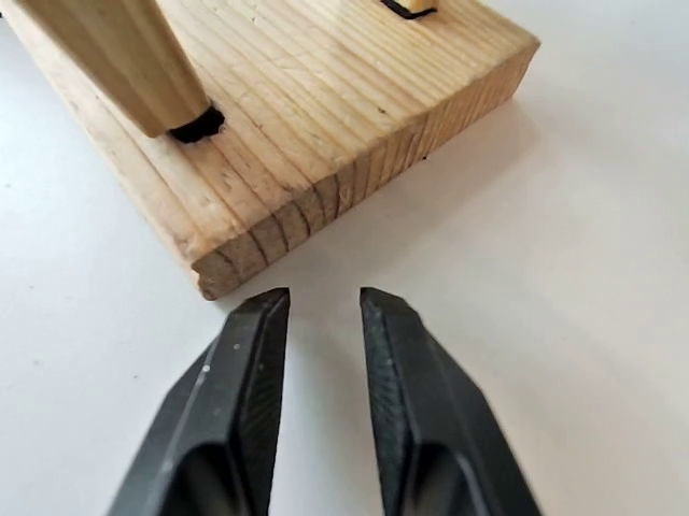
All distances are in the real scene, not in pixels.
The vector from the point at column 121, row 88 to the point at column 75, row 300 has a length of 7 centimetres.
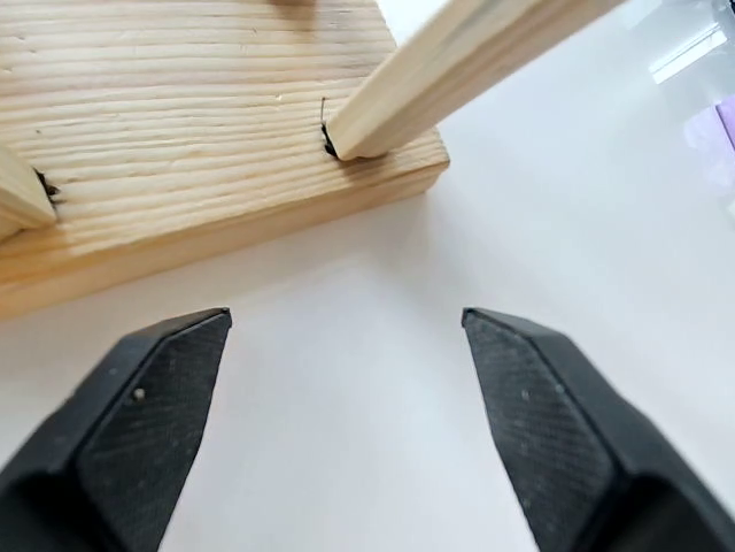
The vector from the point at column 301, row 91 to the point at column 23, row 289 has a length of 11 centimetres.
